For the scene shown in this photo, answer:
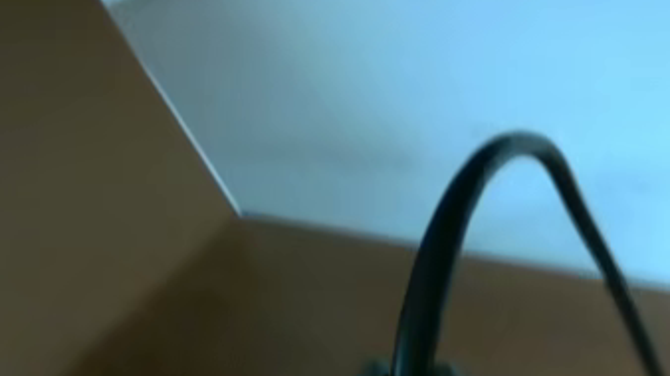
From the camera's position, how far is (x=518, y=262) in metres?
0.685

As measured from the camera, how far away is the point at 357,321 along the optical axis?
2.357 feet

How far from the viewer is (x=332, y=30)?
0.640 m

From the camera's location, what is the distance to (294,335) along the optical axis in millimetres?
746

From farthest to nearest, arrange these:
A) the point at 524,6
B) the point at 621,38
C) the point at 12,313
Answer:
the point at 12,313
the point at 524,6
the point at 621,38

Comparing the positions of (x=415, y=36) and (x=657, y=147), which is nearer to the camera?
(x=657, y=147)

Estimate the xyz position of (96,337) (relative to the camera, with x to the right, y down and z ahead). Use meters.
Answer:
(-0.313, 0.198, 0.908)

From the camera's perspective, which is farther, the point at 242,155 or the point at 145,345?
the point at 242,155

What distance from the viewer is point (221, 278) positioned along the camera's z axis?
2.984 feet

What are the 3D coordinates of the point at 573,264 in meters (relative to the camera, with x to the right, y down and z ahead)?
(0.242, 0.078, 0.631)

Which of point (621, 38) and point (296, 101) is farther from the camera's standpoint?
point (296, 101)

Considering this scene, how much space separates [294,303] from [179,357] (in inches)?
5.86

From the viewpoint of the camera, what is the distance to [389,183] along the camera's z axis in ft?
2.435

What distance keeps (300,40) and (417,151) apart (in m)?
0.169

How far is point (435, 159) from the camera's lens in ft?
2.187

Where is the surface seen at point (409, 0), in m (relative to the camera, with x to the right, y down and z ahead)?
(0.066, -0.164, 0.552)

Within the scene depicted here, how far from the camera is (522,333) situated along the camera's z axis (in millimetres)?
605

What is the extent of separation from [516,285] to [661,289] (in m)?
0.143

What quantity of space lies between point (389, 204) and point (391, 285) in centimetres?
9.6

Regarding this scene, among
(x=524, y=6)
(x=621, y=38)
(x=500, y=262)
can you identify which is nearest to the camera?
(x=621, y=38)

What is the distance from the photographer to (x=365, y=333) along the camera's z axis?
699mm

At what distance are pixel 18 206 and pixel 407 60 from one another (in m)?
0.517
